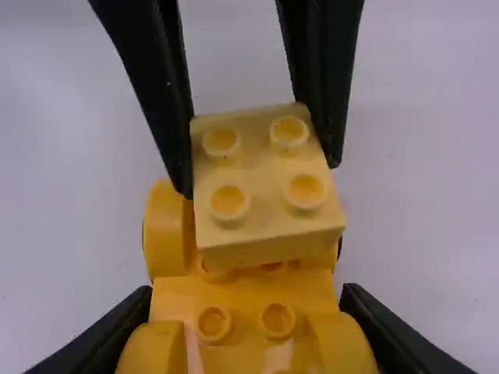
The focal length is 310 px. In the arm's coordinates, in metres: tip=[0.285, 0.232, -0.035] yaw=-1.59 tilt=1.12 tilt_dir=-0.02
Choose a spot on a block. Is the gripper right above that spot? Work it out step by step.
Block: pixel (265, 183)
Spot straight below the gripper: (252, 302)
Gap right in the image ≈ 0.004 m
Gap up in the image ≈ 0.013 m
Image right, in the arm's axes = (cos(yaw), sin(yaw)) = (cos(-1.59), sin(-1.59)) = (-0.019, -1.000)
Image up, in the arm's axes = (-sin(yaw), cos(yaw)) = (1.000, -0.019)
Move = gap right × image right + gap up × image up = 0.004 × (-0.019, -1.000) + 0.013 × (1.000, -0.019) = (0.013, -0.004) m
Target = tip + move = (0.285, 0.232) + (0.013, -0.004) = (0.298, 0.228) m
Distance to move = √(0.013² + (-0.004)²) = 0.014 m
Lined up (within 0.02 m)? 0.014 < 0.02, so yes
